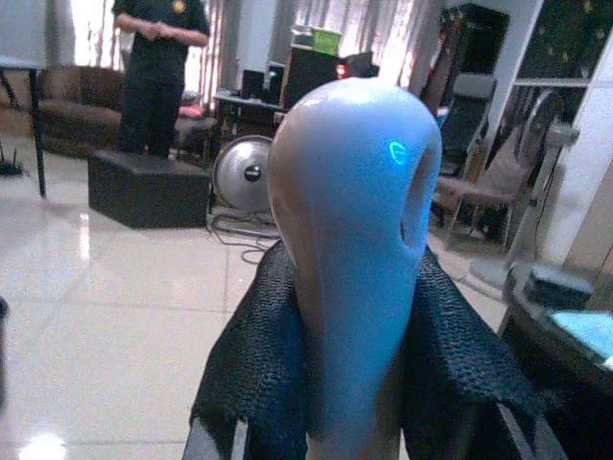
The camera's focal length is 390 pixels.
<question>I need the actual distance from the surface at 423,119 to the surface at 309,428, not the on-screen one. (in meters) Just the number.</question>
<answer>0.060</answer>
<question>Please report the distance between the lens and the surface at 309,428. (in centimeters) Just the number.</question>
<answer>7.4</answer>
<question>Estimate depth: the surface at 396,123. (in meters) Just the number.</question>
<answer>0.061</answer>
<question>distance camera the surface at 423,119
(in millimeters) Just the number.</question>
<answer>65</answer>
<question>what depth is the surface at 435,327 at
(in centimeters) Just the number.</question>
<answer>6.7</answer>
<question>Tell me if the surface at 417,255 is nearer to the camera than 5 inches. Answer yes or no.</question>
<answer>Yes.</answer>
